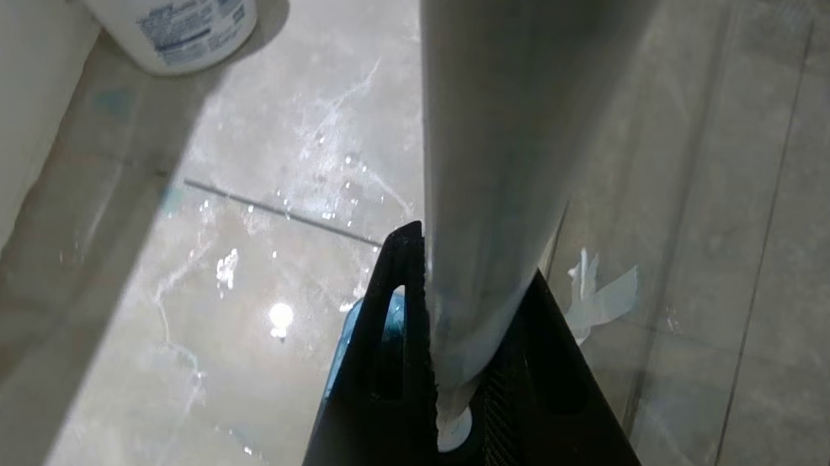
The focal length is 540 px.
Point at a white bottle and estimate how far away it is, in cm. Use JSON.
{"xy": [173, 9], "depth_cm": 31.3}
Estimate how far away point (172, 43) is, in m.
0.341
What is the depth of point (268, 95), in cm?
39.0
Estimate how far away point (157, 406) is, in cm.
36.2
